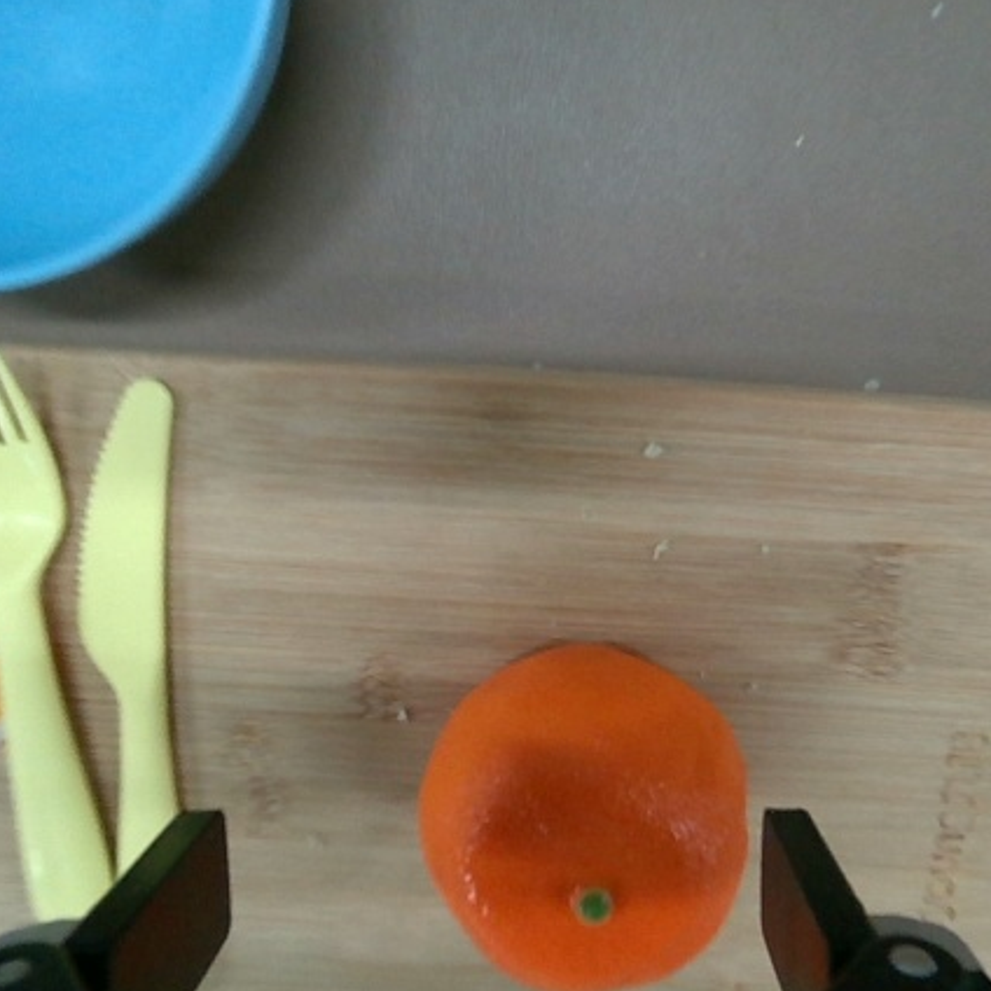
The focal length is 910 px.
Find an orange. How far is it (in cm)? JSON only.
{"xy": [583, 819], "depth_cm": 18.0}
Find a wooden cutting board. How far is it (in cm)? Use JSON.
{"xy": [898, 573], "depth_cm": 22.4}
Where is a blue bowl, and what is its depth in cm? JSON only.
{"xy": [8, 80], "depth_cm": 19.6}
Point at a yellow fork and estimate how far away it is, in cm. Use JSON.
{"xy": [8, 592], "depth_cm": 21.9}
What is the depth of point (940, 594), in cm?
22.5
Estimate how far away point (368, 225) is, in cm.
21.7
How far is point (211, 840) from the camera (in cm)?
14.5
